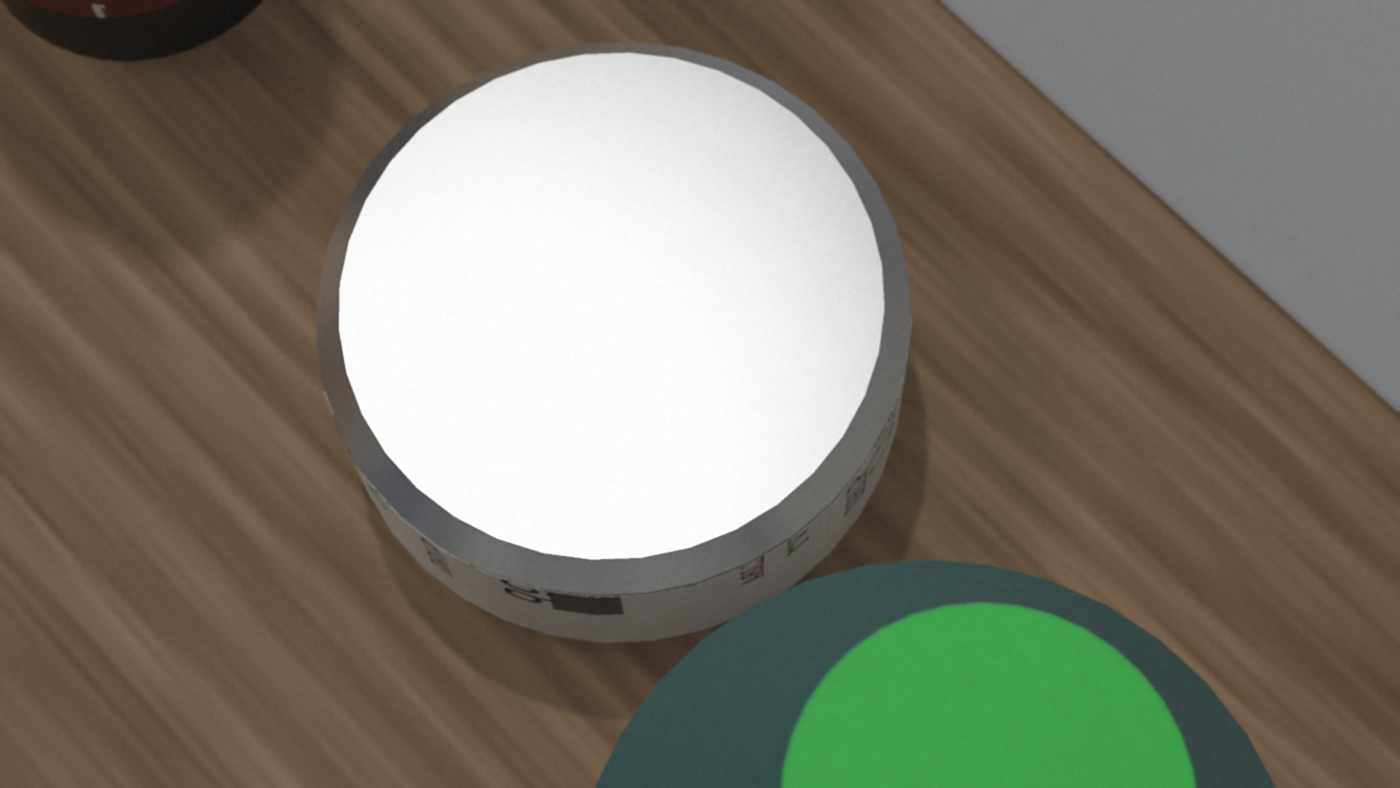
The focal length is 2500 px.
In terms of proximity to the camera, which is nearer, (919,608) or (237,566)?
(919,608)

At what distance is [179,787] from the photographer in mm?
366

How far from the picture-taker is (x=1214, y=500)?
1.238 ft

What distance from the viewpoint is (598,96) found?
364mm

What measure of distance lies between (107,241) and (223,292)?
0.069 ft

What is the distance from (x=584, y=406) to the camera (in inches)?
13.69

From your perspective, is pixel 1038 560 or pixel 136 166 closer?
pixel 1038 560

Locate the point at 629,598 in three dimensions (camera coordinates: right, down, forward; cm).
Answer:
(-1.0, 2.8, 34.4)

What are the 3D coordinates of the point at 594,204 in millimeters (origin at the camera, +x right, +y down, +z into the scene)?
(-15, -27, 358)

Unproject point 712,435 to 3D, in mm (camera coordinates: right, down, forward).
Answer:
(2, 6, 346)

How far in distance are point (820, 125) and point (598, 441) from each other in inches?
2.30

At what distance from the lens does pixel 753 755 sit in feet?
0.698

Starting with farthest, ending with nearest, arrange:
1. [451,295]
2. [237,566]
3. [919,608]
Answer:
[237,566]
[451,295]
[919,608]

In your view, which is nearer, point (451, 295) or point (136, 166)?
point (451, 295)

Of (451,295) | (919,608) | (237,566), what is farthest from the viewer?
(237,566)

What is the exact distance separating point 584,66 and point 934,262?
0.066 m

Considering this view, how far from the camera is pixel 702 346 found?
1.149ft

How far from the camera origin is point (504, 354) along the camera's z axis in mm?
351

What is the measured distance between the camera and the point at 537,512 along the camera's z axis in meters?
0.343

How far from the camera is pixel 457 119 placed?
0.363 m

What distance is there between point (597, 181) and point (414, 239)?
0.090ft

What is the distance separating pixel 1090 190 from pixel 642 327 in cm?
8.6

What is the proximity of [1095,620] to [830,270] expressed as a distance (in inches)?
4.98
